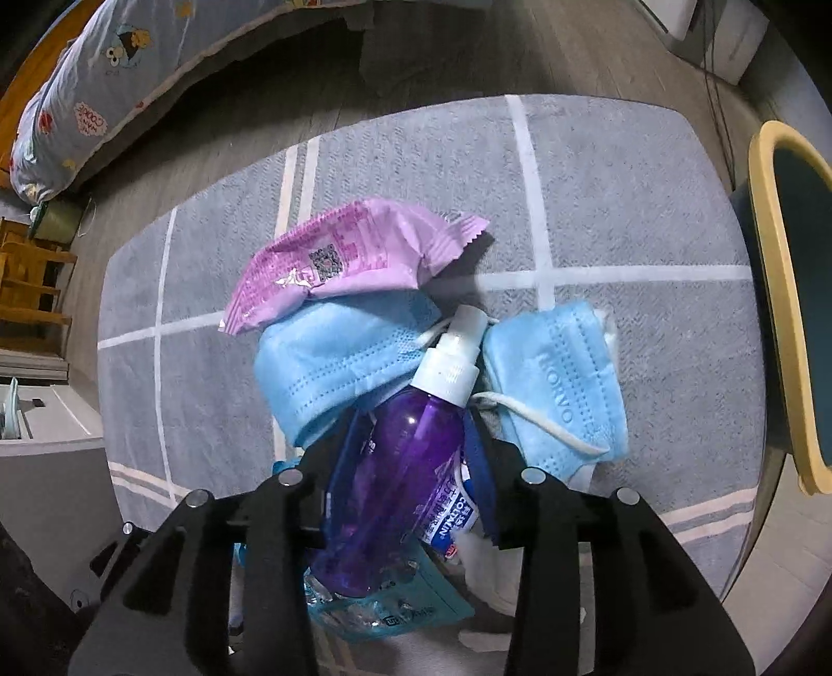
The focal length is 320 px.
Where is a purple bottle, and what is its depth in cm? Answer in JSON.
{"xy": [417, 435], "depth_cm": 11.0}
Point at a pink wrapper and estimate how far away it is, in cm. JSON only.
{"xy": [368, 245], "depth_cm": 11.4}
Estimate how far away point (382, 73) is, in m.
0.405
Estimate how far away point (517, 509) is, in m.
0.069
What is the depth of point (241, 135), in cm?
49.1
